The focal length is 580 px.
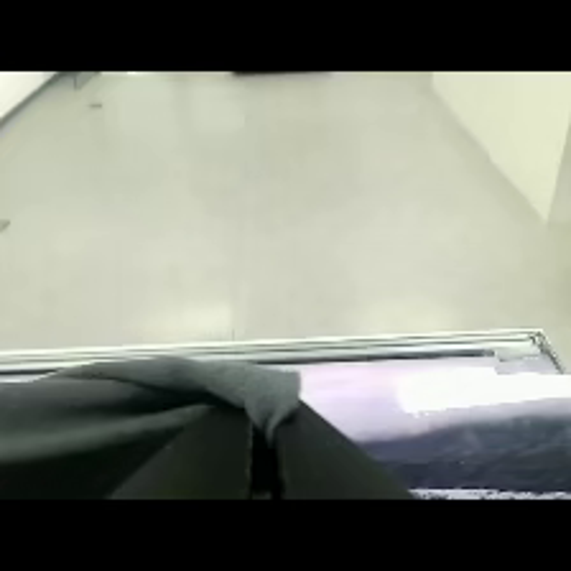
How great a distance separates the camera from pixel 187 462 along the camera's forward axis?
0.11 m

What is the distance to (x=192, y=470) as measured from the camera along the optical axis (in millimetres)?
106

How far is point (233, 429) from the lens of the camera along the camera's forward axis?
12.8 cm

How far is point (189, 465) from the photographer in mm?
109

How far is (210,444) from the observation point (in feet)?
0.39

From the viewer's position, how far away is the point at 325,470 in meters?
0.11
